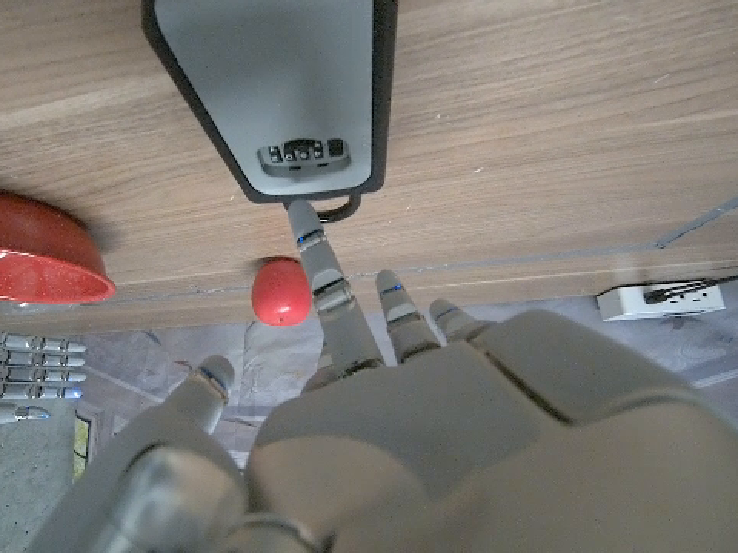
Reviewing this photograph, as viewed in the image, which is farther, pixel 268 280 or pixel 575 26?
pixel 268 280

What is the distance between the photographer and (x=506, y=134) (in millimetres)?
240

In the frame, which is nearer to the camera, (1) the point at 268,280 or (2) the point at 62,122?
(2) the point at 62,122

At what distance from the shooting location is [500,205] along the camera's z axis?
331mm

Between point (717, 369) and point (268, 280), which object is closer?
point (268, 280)

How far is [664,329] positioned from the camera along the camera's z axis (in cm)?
71.0

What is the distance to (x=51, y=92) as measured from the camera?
16.0cm

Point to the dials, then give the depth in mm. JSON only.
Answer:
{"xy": [305, 151], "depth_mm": 170}

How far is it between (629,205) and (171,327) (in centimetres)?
86.0

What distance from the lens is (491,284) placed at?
0.597 meters

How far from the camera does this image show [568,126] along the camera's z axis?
240 mm

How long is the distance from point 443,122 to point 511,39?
0.053 metres

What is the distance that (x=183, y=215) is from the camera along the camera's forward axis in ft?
0.959

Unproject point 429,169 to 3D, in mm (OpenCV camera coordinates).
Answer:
(43, -73, 267)

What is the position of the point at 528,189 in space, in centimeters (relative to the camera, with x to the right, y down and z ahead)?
(12.9, -6.6, 31.1)

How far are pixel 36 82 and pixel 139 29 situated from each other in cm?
7.0

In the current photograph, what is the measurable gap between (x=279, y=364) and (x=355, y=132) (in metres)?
0.646

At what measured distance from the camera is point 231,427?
0.700 metres
